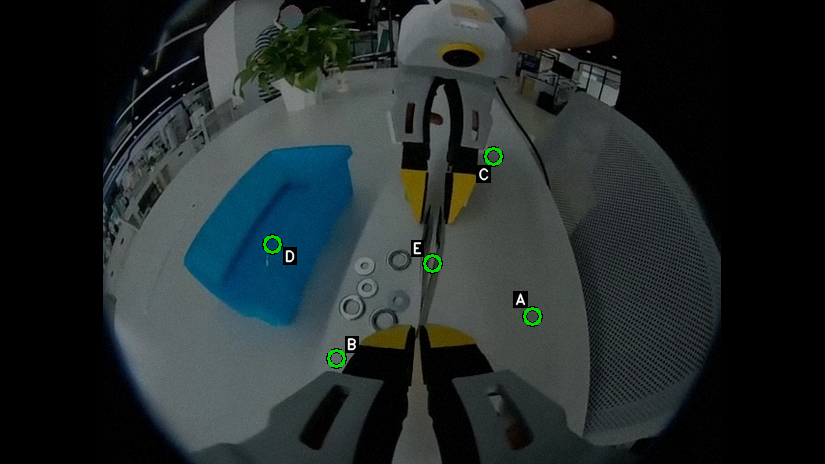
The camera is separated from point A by 0.127 m.
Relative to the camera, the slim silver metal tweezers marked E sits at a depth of 0.158 m.
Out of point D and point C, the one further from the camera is point C.
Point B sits 0.109 m from the camera.
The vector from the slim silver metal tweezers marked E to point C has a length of 0.204 m.
